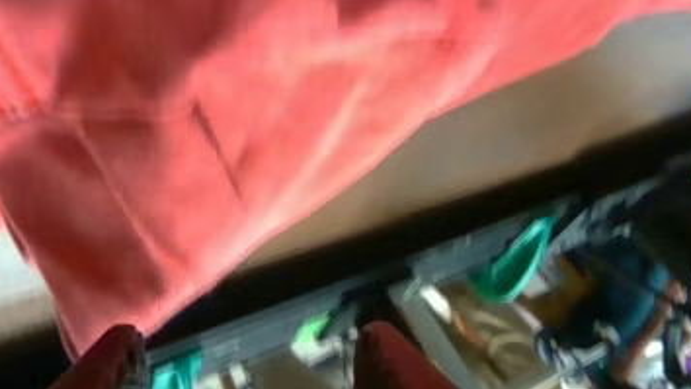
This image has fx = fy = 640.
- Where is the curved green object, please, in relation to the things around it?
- The curved green object is among the cluttered small items, beyond the dark edge of the light surface.
- how far between point (16,38) and point (567,116)
Give it in metres. Roughly is fine. Answer in a sentence.
- They're about 0.30 m apart.
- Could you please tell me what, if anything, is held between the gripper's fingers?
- Nothing visible
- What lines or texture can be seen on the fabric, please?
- Seam lines and creases
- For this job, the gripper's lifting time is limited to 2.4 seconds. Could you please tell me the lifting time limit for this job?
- The lifting time limit is 2.4 seconds.
